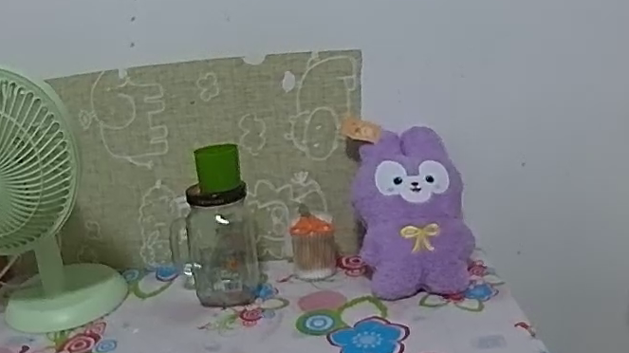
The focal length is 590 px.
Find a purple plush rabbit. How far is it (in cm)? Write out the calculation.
Position in the image: (408, 185)
Opposite edges: (363, 222), (460, 205)
Size in the image = √((460 - 363)² + (222 - 205)²) = 98 px
Physical size ≈ 12.1 cm
Distance from the camera = focal length × physical size / size in the image = 590 × 12.1 / 98 = 72.8 cm
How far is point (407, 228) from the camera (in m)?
0.69
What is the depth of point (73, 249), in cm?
78.9
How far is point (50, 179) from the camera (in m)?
0.55
